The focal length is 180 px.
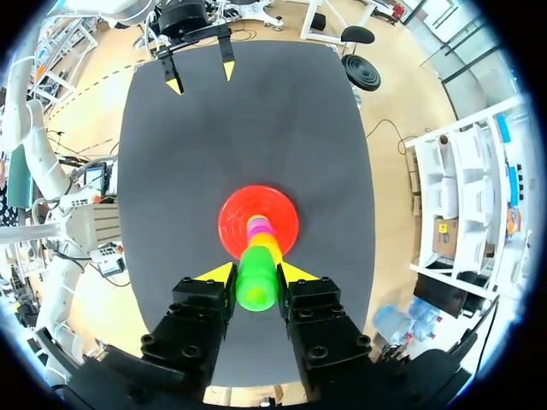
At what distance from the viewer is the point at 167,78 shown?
23.1cm

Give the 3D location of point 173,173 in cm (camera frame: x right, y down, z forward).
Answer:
(-21.0, -6.1, 38.5)

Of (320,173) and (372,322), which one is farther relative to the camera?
(372,322)

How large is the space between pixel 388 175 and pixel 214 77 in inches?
52.79

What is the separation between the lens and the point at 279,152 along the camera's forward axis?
392 mm

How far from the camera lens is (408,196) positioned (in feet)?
3.77

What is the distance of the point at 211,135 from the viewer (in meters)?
0.39

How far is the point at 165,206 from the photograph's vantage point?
383 millimetres

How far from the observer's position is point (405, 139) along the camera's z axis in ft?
3.78

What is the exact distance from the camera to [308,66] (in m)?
0.40

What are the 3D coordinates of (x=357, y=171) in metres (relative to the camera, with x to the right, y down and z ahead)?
(0.230, -0.070, 0.396)

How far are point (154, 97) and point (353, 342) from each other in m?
0.59

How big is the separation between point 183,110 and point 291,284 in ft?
1.51

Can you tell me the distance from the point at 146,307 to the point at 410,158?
1890 mm

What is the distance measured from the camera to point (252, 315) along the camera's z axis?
37.9 cm

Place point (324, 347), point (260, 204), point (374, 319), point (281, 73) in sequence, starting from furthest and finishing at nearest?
1. point (374, 319)
2. point (281, 73)
3. point (260, 204)
4. point (324, 347)

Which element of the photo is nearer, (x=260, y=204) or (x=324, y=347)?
(x=324, y=347)

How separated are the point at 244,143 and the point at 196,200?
0.17m

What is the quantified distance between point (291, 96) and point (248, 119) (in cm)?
12.8

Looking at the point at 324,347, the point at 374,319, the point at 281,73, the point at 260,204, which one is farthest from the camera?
the point at 374,319

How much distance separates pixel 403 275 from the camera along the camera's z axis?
3.744 feet

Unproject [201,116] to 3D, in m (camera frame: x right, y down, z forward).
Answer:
(-0.151, -0.203, 0.389)

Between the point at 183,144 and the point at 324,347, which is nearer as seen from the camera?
the point at 324,347
